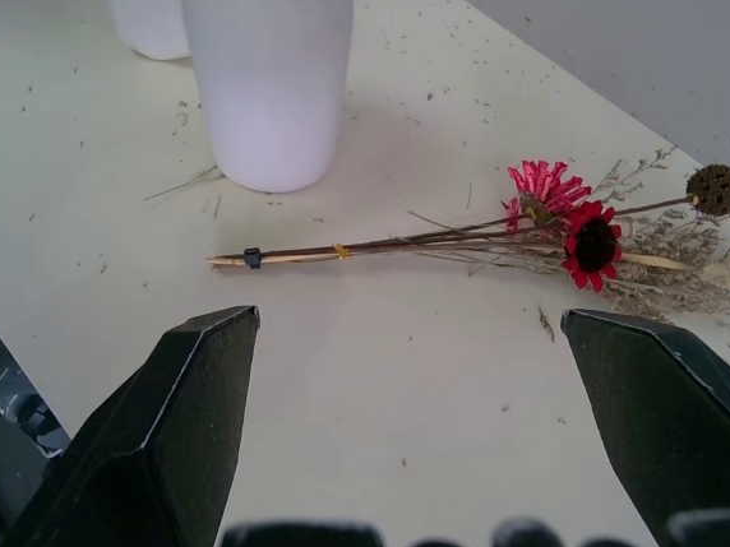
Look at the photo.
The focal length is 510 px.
nearer the camera? the spot at 328,103 or the spot at 133,481
Format: JSON

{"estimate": "spot at 133,481"}

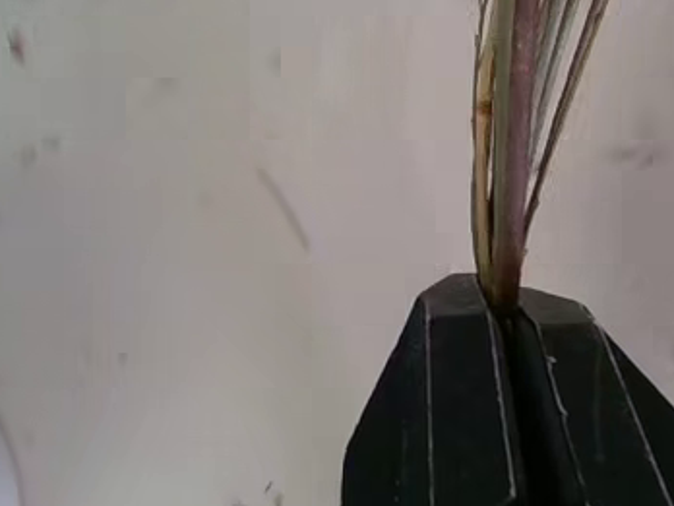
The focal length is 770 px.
nearer the camera? the spot at 14,99 or the spot at 558,39
Format: JSON

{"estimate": "spot at 558,39"}

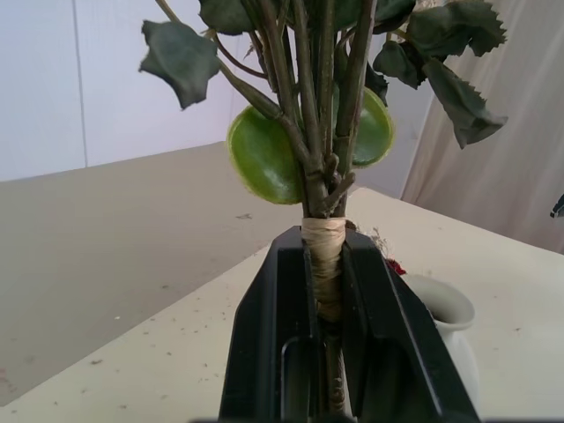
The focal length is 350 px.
nearer the camera? the spot at 295,121 or the spot at 159,340
Format: JSON

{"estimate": "spot at 295,121"}

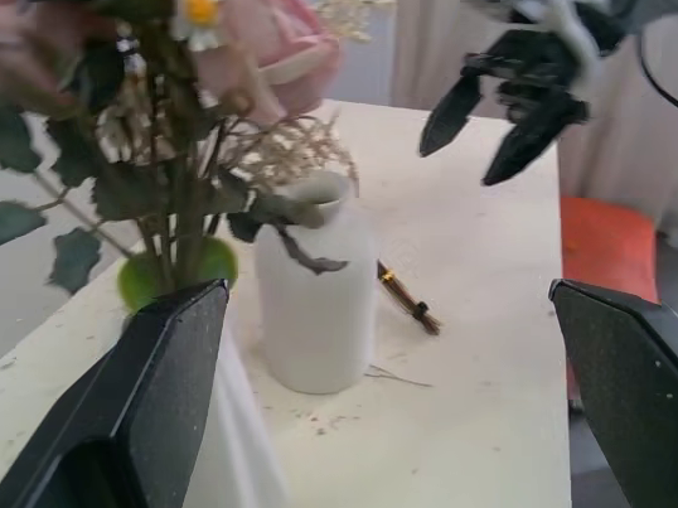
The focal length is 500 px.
nearer the camera? the spot at 148,138 or the spot at 253,225
Format: JSON

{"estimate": "spot at 148,138"}

